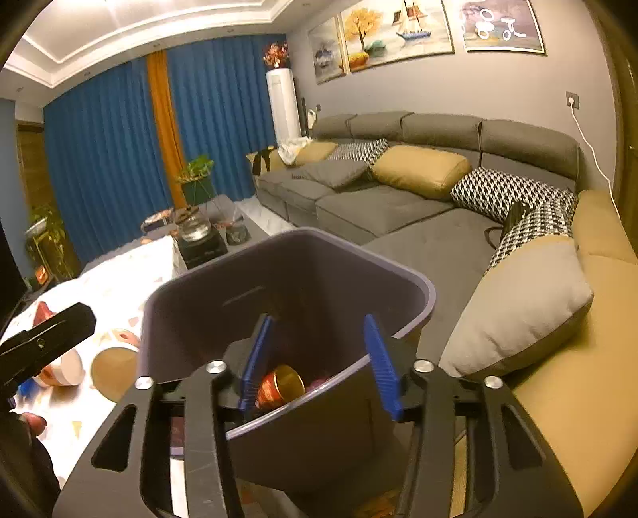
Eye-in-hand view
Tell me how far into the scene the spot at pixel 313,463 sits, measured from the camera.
~14.8 cm

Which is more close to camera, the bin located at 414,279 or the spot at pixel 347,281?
the bin located at 414,279

